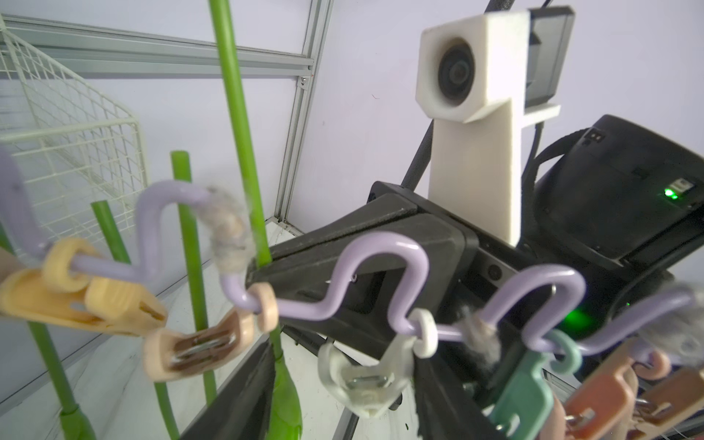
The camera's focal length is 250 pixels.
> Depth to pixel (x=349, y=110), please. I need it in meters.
0.557 m
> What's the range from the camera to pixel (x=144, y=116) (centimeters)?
31.4 cm
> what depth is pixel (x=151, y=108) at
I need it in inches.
12.5 in
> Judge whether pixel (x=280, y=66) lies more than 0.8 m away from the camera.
no
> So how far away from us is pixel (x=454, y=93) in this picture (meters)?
0.095 m
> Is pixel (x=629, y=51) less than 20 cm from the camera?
no
